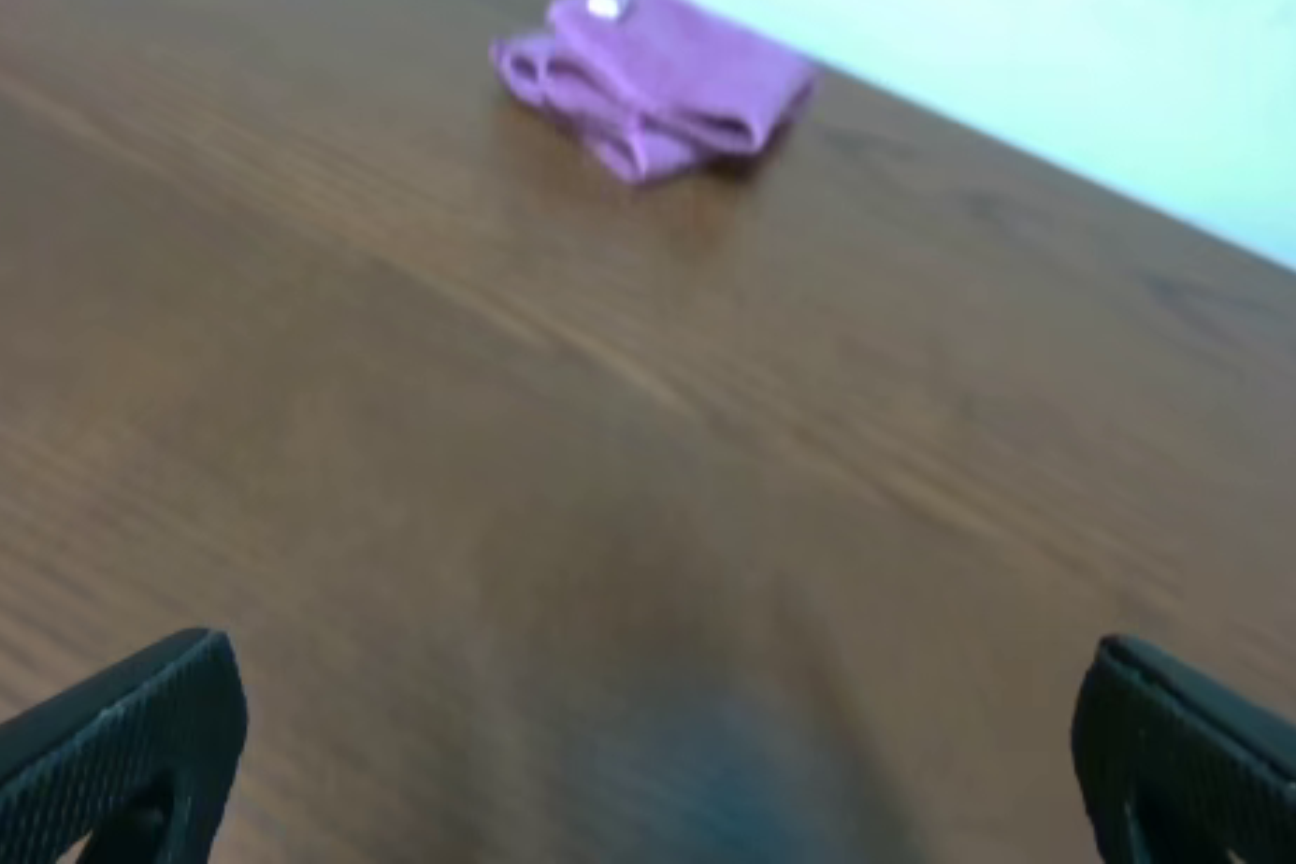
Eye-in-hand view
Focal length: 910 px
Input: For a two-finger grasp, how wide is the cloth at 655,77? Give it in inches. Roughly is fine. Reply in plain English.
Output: From the image, the width of the cloth at 655,77 is estimated at 5 in.
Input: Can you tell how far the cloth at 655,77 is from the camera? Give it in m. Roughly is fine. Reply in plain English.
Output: In camera coordinates, the cloth at 655,77 has a depth of 0.43 m.
